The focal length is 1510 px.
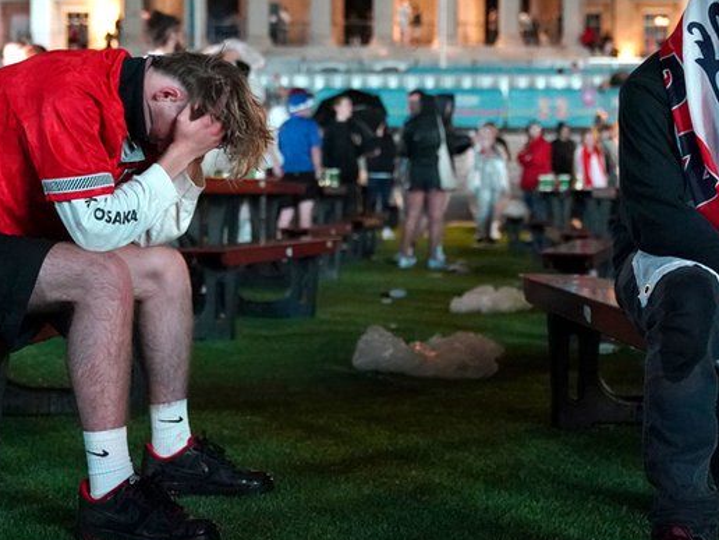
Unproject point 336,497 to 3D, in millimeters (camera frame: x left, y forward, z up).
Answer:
(67, 4462, -668)

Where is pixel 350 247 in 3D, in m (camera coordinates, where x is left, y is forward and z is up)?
(0.10, 17.77, 0.26)

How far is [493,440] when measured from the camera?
17.9 feet

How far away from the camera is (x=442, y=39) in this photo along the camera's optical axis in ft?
195

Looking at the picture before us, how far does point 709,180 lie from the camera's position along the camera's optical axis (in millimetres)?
3580

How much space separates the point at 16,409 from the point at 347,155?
12.5 meters

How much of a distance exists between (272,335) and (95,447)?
17.2ft

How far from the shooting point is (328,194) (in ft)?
52.8

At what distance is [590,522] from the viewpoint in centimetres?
411

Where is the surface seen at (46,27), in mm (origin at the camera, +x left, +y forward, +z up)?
(13368, 65426, 10376)

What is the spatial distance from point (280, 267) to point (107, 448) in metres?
9.27

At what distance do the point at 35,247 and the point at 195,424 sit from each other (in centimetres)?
200

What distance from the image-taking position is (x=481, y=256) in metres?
19.1

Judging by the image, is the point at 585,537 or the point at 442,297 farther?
the point at 442,297

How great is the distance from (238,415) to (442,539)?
2.29m

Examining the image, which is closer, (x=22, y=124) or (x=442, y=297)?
(x=22, y=124)

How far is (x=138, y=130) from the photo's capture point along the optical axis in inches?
159

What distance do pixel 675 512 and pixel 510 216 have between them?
60.1 ft

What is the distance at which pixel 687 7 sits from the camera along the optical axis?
360 cm

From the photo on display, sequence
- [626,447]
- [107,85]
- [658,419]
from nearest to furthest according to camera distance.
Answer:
[658,419] < [107,85] < [626,447]

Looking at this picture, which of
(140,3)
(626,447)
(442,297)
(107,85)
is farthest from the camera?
(140,3)

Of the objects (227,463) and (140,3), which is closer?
(227,463)

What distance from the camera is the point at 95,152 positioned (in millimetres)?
3851
